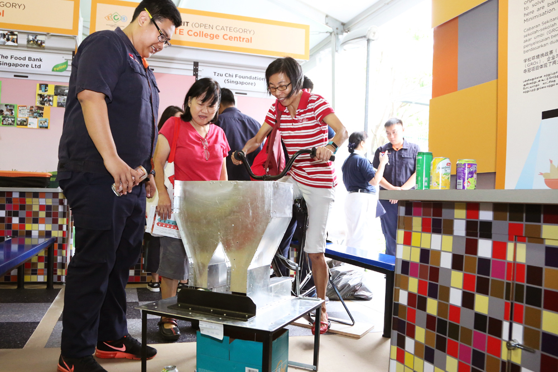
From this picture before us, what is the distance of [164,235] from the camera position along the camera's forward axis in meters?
2.15

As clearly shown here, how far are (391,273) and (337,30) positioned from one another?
4.39m

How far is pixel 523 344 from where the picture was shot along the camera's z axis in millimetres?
968

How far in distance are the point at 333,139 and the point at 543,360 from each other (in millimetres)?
1306

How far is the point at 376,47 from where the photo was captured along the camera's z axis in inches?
367

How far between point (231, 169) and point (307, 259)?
0.83 metres

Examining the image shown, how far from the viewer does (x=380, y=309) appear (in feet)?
9.71

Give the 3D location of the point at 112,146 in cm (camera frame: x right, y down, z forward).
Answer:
(-63, -15, 153)

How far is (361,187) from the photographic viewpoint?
407 centimetres

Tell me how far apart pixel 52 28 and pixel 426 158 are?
11.6 feet

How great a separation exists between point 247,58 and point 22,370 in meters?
3.11

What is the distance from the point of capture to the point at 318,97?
84.5 inches

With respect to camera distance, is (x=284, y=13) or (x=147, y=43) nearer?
(x=147, y=43)

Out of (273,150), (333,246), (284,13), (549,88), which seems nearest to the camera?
(549,88)

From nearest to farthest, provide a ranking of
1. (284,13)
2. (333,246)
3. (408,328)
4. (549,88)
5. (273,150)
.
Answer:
(408,328) → (549,88) → (273,150) → (333,246) → (284,13)

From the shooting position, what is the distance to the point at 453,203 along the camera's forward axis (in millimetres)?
1173

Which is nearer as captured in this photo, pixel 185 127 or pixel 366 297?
pixel 185 127

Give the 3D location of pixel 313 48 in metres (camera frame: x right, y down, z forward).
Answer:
(0.58, -2.28, 6.68)

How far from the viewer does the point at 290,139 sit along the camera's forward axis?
2.19 metres

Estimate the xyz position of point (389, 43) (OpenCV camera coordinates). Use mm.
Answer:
(2655, -3424, 9633)

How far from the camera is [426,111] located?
8828 mm

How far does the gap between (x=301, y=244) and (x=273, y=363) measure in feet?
3.18

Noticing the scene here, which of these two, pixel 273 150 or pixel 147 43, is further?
pixel 273 150
